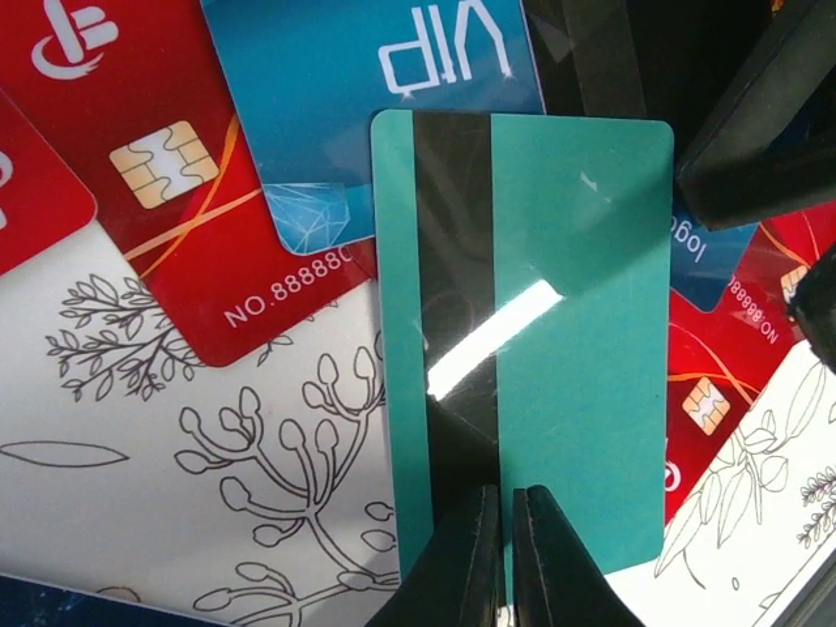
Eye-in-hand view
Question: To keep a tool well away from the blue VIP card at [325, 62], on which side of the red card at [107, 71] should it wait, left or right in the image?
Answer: left

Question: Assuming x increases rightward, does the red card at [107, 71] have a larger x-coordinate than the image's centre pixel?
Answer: no

